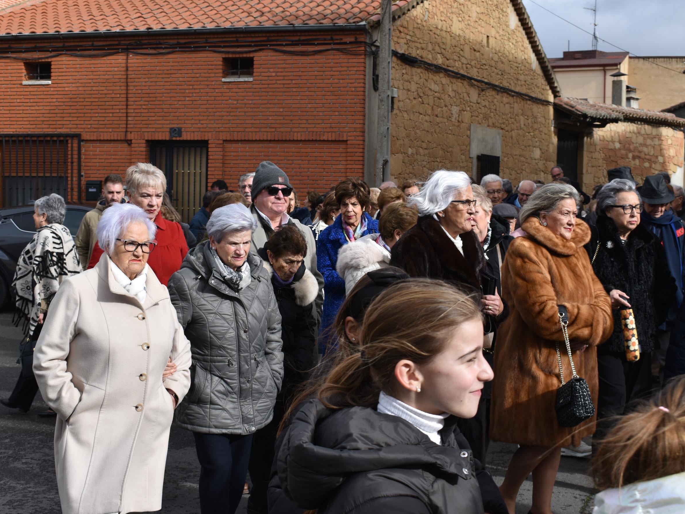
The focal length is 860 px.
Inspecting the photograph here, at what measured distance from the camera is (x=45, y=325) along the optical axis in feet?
12.1

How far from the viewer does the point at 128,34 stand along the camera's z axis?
681 inches

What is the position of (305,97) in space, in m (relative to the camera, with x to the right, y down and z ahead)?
(-0.71, -3.06, 16.44)

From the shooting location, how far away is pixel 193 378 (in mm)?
4179

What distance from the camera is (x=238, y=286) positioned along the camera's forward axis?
4246 millimetres

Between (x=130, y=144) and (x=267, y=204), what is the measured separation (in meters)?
12.6

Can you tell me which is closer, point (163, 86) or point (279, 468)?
point (279, 468)

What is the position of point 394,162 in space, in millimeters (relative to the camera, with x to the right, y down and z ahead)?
(988, -1818, 16413)

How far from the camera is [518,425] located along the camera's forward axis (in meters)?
4.57

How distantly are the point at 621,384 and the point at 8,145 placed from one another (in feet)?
53.1

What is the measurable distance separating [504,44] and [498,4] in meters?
0.99

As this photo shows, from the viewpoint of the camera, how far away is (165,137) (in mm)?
17281

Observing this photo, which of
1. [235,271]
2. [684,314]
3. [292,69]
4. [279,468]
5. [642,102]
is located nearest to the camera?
[279,468]

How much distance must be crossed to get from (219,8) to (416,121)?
4800 mm

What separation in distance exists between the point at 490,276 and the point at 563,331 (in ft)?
1.88

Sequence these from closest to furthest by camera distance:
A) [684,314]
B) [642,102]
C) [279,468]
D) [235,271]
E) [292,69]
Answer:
[279,468]
[235,271]
[684,314]
[292,69]
[642,102]

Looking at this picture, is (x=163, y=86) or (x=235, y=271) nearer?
(x=235, y=271)

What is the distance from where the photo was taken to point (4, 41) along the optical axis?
1805cm

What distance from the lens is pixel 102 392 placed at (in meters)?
3.70

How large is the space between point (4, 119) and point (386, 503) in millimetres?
18448

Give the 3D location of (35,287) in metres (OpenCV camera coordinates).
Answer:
(-2.40, 0.24, 6.69)

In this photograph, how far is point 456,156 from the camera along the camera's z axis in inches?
754

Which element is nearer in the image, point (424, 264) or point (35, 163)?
point (424, 264)
